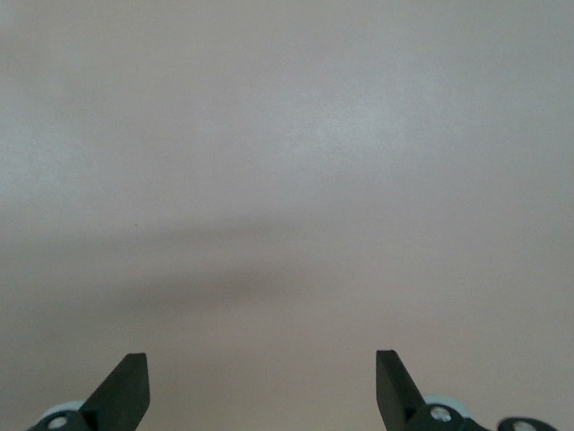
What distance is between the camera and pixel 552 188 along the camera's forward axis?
617mm

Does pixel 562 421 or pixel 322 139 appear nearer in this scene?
pixel 322 139

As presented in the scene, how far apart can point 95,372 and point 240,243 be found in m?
0.34

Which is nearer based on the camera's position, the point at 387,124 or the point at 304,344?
the point at 387,124

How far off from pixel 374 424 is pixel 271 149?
51.0cm

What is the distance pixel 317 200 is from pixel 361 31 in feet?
0.88

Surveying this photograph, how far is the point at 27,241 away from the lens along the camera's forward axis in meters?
0.64

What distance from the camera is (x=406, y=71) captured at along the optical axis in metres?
0.60

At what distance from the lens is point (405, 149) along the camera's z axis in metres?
0.61

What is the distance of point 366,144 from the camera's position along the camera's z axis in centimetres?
61.2

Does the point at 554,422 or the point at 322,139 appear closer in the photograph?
the point at 322,139

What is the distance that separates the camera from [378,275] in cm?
64.0

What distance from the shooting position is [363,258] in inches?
25.06

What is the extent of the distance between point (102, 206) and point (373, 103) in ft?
1.52

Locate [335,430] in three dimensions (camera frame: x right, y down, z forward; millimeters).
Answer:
(86, 380, 679)

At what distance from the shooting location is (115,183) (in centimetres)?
62.4

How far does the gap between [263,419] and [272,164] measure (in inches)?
17.48

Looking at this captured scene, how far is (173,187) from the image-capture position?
0.62 m

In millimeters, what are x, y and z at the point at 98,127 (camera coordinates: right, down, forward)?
(-299, -140, 612)

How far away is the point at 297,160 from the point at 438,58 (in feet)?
0.88

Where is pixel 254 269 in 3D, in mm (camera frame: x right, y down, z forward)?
(-54, 89, 641)
